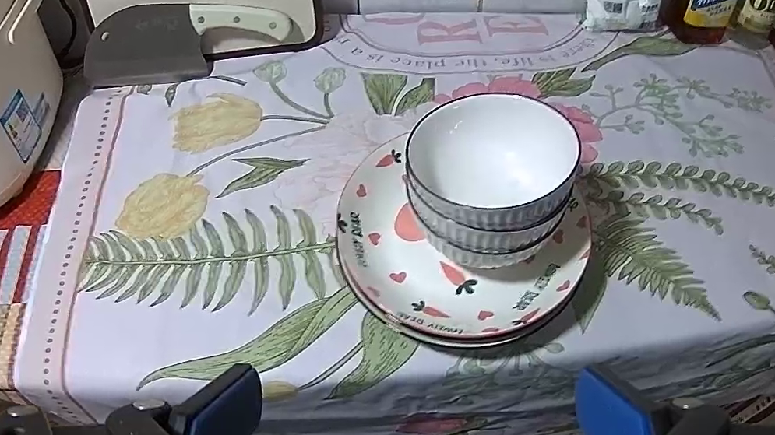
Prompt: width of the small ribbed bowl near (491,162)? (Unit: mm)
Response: About 123 mm across.

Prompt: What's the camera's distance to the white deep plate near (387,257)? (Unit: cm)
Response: Somewhere near 46.5 cm.

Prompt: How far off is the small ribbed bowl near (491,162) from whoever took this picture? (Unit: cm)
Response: About 44.1 cm from the camera.

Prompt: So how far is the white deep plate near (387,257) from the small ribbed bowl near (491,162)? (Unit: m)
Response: 0.111 m or so.

